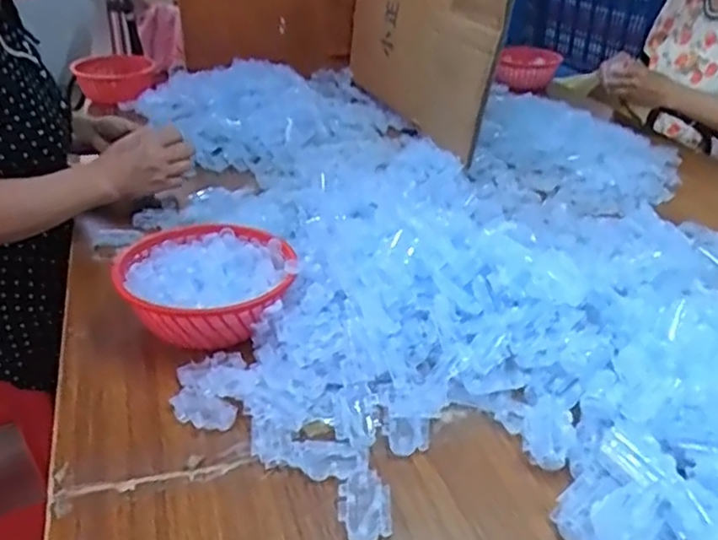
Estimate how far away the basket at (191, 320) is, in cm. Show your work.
Edge pixels: (110, 279), (294, 279)
Real span ≈ 22.1 cm
Span in pixels = 294 - 110 = 184 px
Focal length ≈ 670 px
Distance from the camera = focal length * real span / span in pixels = 670 * 22.1 / 184 = 80.5 cm
